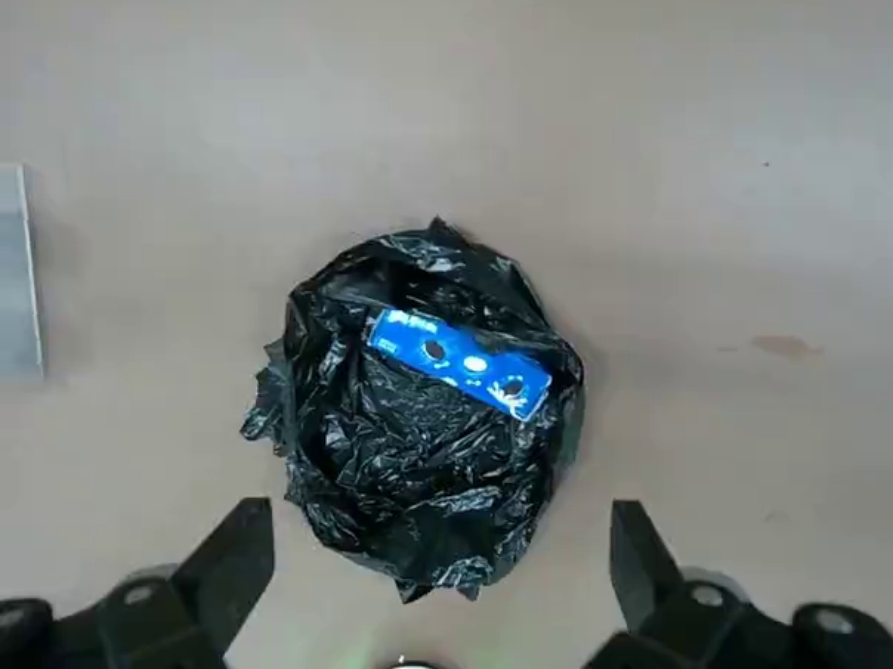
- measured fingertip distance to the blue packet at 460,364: 398 millimetres.
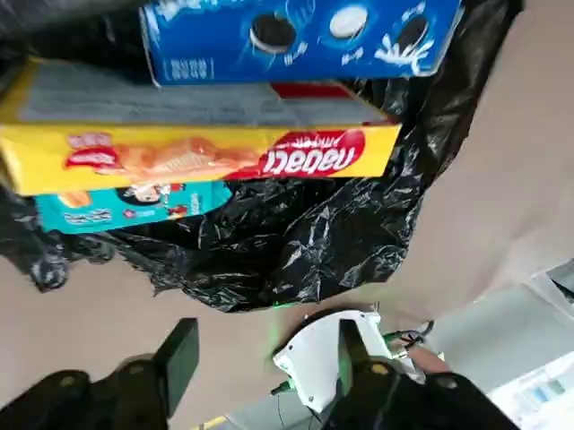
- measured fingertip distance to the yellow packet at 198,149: 90 millimetres.
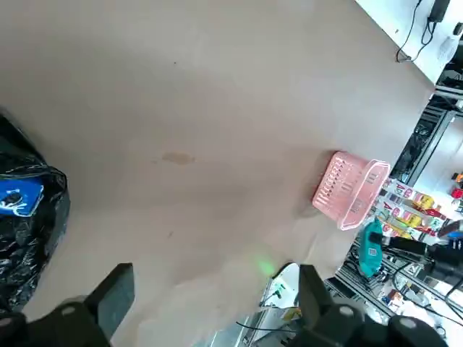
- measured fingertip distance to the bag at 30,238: 442 millimetres.
